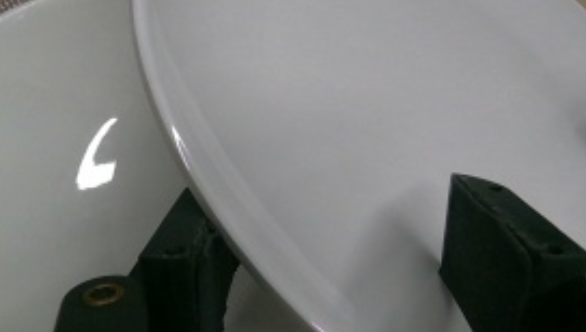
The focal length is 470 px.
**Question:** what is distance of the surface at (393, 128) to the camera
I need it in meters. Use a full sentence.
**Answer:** From the viewpoint of this photo, the surface at (393, 128) is 0.126 m away.

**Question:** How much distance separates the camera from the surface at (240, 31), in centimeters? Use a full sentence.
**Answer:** Seen from the camera, the surface at (240, 31) lies at a depth of 10.5 cm.

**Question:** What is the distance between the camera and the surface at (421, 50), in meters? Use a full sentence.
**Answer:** From where the picture was taken, the surface at (421, 50) is about 0.158 m away.

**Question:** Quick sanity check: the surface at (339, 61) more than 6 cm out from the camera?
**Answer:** Yes

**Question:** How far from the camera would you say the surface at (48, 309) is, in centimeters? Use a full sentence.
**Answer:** The distance between the lens and the surface at (48, 309) is 11.2 cm.

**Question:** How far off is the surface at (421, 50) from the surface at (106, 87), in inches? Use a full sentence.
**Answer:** In the real scene, the surface at (106, 87) and the surface at (421, 50) are separated by 4.0 in, point to point.

